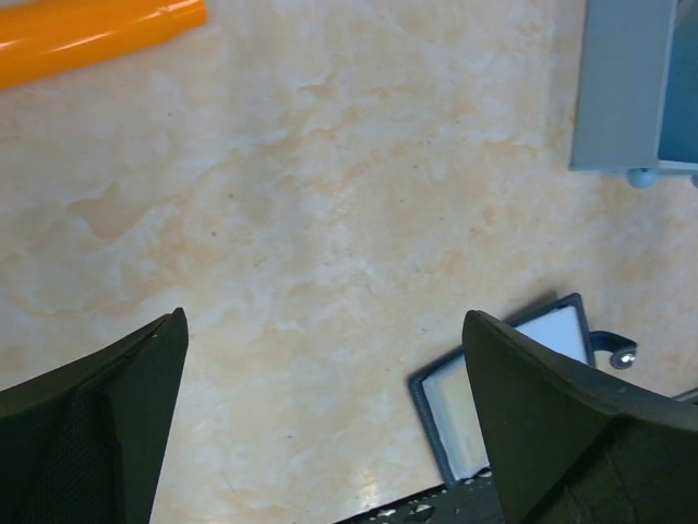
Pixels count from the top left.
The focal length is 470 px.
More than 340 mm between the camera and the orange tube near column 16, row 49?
No
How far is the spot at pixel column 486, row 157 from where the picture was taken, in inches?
~13.9 in
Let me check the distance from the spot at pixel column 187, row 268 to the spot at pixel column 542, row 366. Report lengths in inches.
~8.9 in
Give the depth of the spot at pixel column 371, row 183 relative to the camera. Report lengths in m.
~0.319 m
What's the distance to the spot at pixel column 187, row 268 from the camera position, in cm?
~27.9 cm
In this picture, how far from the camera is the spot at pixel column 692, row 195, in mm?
~447 mm
